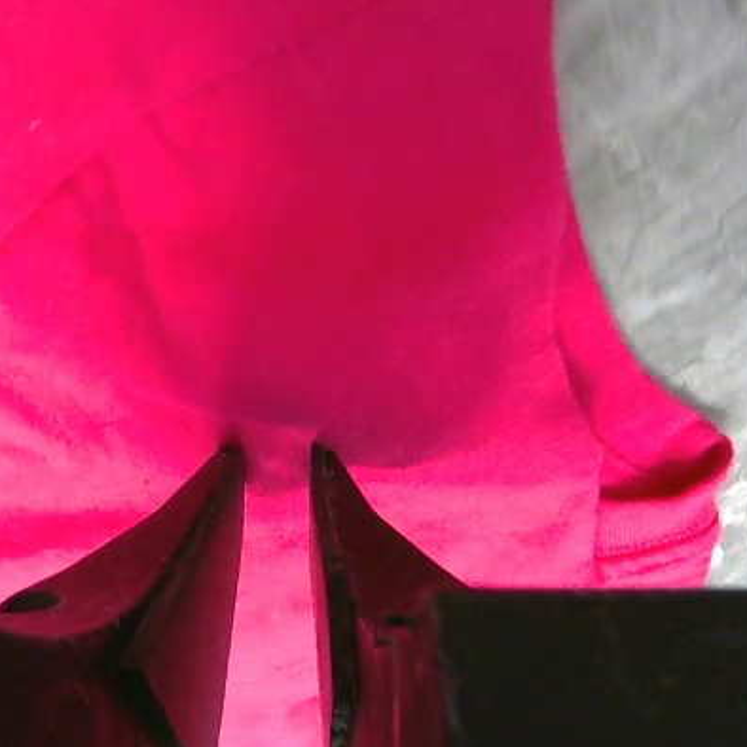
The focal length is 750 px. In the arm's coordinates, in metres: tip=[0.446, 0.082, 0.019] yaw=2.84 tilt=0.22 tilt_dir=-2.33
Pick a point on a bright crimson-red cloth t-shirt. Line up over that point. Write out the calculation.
Bright crimson-red cloth t-shirt: at (61, 205)
Where the gripper would land: (274, 454)
Error right in the image ~ -0.030 m
Error up in the image ~ 0.058 m
Image right, in the arm's axes = (cos(yaw), sin(yaw)) = (cos(2.84), sin(2.84)) = (-0.955, 0.297)
Image up, in the arm's axes = (-sin(yaw), cos(yaw)) = (-0.297, -0.955)
Move = error right * image right + error up * image up = -0.030 * (-0.955, 0.297) + 0.058 * (-0.297, -0.955) = (0.011, -0.064) m
New position = tip + move = (0.446, 0.082) + (0.011, -0.064) = (0.457, 0.018) m
Distance to move = sqrt(0.011**2 + (-0.064)**2) = 0.065 m
Lined up already (within 0.02 m)? 0.065 >= 0.02, so no
